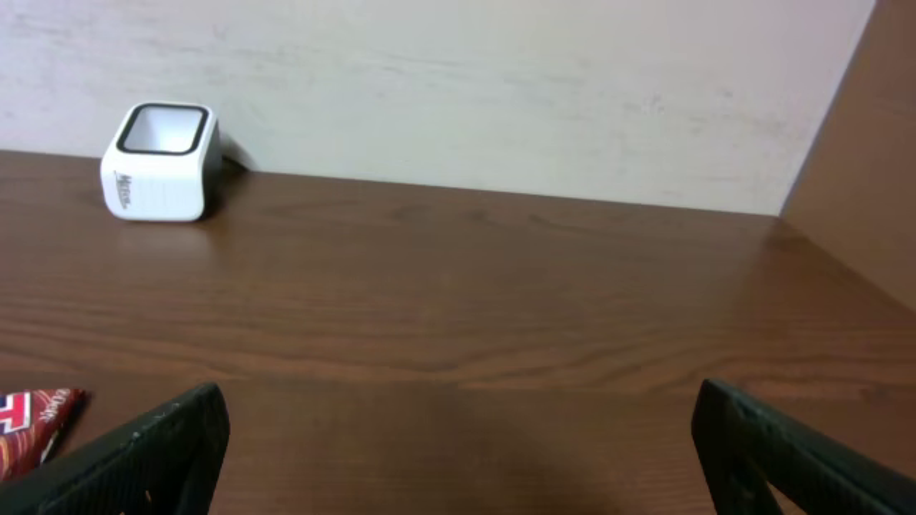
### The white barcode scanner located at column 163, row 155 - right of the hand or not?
Nope.

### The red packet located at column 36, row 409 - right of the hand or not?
Nope.

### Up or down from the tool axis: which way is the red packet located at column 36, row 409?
It's down.

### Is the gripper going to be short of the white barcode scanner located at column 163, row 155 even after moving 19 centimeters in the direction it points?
Yep.

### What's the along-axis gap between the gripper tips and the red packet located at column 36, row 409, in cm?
The red packet located at column 36, row 409 is 11.2 centimeters ahead.

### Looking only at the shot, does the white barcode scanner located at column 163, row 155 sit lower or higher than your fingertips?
In the shot, the white barcode scanner located at column 163, row 155 appears higher than the fingertips.

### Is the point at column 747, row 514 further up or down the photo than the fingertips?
In the photo, the point at column 747, row 514 appears further down.

